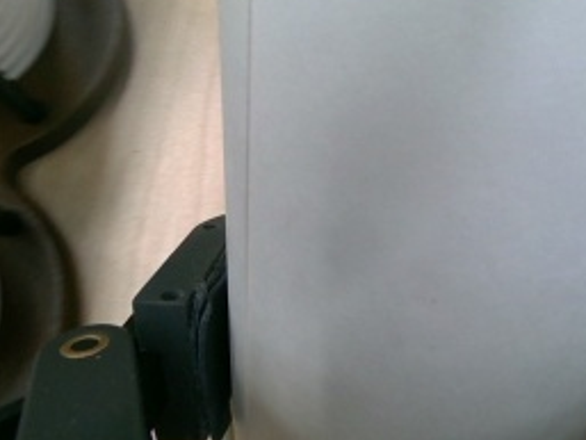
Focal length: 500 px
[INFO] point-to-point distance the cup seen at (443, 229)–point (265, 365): 0.03 meters
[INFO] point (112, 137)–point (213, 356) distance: 0.13 meters
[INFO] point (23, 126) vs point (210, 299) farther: Point (23, 126)
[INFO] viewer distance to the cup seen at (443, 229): 0.05 meters
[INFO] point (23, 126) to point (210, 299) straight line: 0.13 meters
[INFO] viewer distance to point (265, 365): 0.06 meters
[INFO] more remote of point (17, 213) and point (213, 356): Point (17, 213)
